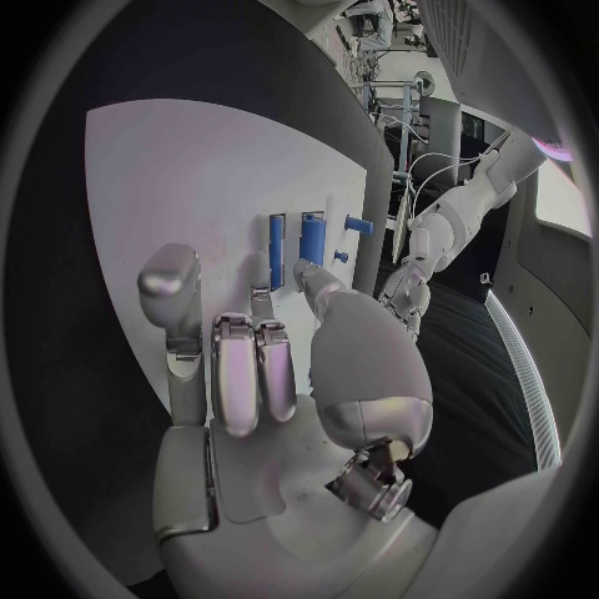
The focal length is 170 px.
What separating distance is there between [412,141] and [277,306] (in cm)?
153.7

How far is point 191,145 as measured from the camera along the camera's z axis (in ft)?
0.244

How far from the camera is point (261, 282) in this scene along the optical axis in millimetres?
152

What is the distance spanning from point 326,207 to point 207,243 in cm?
15.7

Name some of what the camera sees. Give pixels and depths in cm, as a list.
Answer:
- blue peg (357,226): 24.1 cm
- narrow blue bar (275,248): 13.9 cm
- wider blue block (311,233): 15.0 cm

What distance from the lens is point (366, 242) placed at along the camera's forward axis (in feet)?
1.331

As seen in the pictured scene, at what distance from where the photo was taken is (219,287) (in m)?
0.121

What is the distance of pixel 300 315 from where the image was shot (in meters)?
0.229

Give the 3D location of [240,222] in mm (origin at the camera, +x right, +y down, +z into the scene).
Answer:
(-43, -47, 120)

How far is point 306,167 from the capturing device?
15.7 centimetres

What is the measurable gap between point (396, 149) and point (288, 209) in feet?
7.128

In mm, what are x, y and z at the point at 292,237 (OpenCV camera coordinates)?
(-3, -45, 151)

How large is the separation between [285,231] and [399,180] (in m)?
1.447

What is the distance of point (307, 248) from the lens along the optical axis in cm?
15.7

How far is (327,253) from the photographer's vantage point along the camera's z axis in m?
0.232

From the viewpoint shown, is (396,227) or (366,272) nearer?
(366,272)

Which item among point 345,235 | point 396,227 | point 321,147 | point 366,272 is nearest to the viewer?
point 321,147

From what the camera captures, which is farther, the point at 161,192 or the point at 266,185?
the point at 266,185
